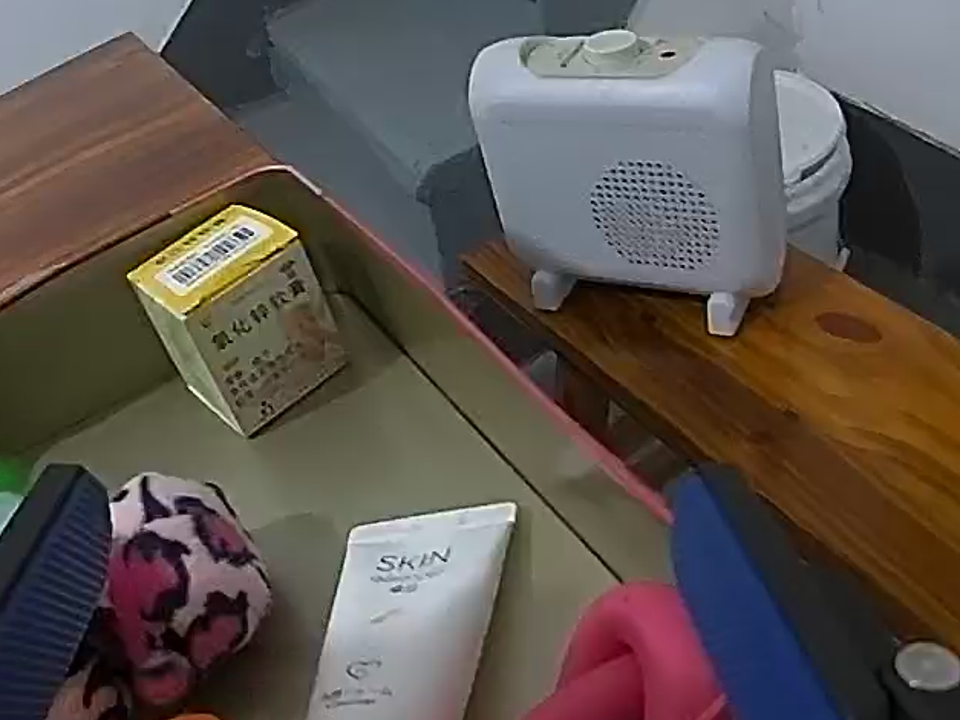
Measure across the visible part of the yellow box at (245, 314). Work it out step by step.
True size: about 6.4 cm
Opposite edges: (190, 231), (301, 397)
Size in the image = sqrt((301 - 190)^2 + (397 - 231)^2) = 200 px
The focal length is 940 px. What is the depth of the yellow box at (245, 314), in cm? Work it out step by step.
Distance from the camera = focal length * true size / size in the image = 940 * 6.4 / 200 = 30.1 cm
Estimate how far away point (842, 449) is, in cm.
58.4
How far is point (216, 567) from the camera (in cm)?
21.0
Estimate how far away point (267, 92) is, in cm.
205.9
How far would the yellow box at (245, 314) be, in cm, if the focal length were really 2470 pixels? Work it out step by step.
Distance from the camera = focal length * true size / size in the image = 2470 * 6.4 / 200 = 79.0 cm
